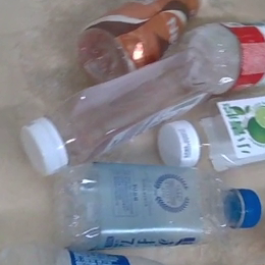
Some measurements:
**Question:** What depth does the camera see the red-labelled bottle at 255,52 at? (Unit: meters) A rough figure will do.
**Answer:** Around 0.34 m.

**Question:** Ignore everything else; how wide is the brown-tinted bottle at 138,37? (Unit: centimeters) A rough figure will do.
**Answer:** Around 5 cm.

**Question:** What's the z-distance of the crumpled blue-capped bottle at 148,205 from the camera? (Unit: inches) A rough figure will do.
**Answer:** Around 11 in.

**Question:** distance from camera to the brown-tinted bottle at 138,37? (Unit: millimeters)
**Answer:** Around 313 mm.

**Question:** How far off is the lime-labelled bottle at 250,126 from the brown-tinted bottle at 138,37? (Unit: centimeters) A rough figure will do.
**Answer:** Around 13 cm.

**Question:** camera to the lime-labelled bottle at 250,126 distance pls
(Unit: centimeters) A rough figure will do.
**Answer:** Around 35 cm.

